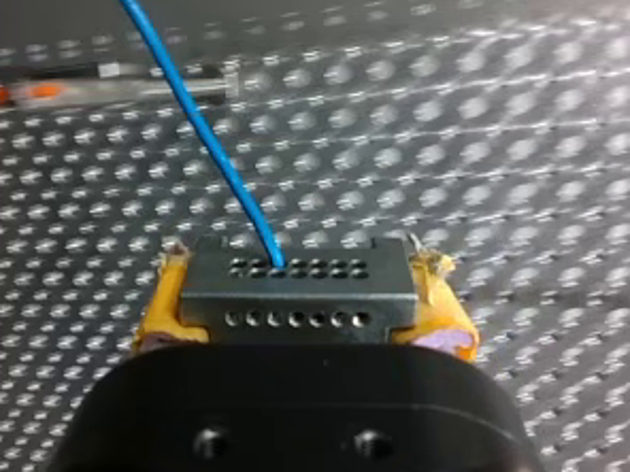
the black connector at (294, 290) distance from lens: 115 mm
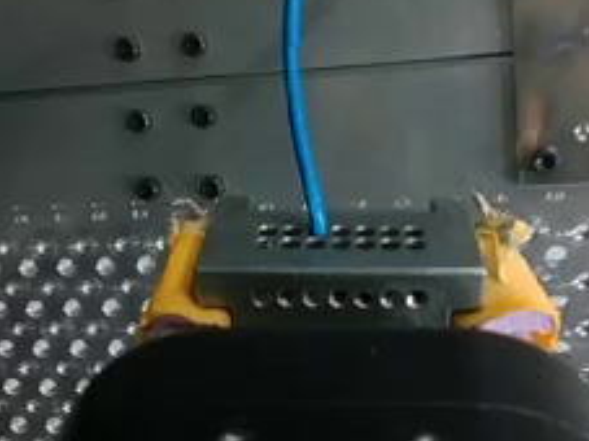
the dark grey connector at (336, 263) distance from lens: 114 mm
